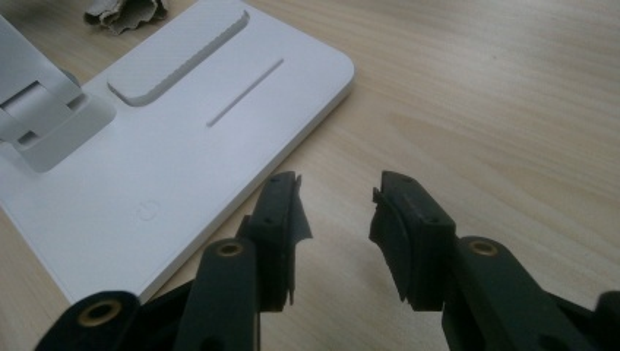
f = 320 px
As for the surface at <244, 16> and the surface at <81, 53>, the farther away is the surface at <81, 53>.
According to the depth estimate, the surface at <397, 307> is 0.123 metres from the camera.
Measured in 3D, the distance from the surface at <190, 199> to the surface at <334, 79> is 0.092 metres.
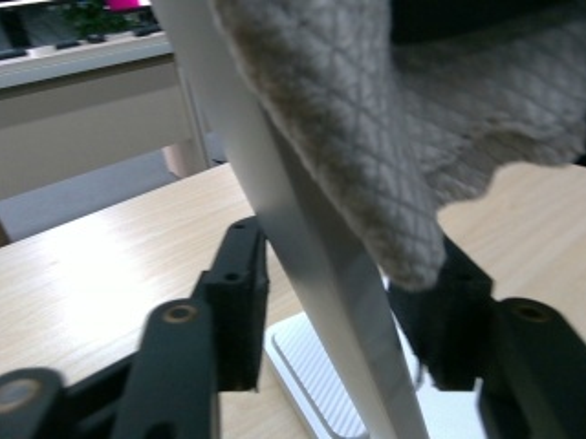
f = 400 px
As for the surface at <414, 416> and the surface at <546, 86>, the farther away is the surface at <414, 416>.
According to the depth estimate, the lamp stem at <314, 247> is 0.069 metres from the camera.
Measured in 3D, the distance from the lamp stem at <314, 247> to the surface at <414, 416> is 0.054 metres.
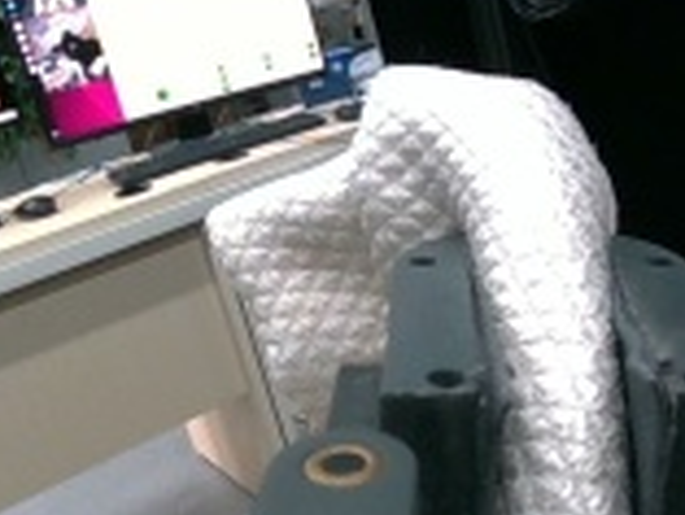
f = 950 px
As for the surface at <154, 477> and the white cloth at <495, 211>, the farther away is the surface at <154, 477>.
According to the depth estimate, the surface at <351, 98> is 2.147 metres from the camera.
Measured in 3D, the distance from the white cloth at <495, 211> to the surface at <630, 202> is 1.463 metres.
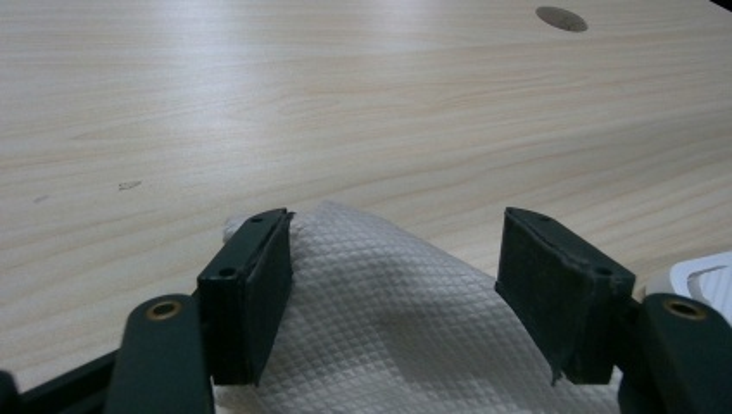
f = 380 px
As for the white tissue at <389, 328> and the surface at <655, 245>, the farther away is the surface at <655, 245>.
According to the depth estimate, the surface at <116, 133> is 0.186 metres from the camera.
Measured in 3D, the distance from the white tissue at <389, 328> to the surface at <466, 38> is 0.268 metres.
